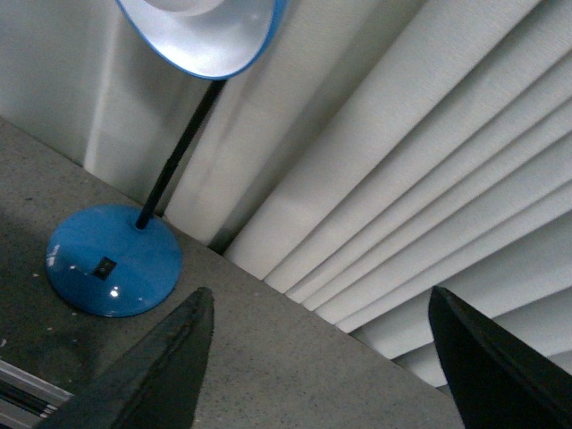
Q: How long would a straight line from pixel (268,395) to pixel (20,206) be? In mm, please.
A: 345 millimetres
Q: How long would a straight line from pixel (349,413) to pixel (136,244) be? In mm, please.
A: 332 millimetres
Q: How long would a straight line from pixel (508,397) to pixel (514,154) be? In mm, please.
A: 266 millimetres
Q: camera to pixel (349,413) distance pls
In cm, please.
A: 44.4 centimetres
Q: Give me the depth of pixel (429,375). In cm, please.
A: 53.9 centimetres
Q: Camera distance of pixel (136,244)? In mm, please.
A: 402 millimetres
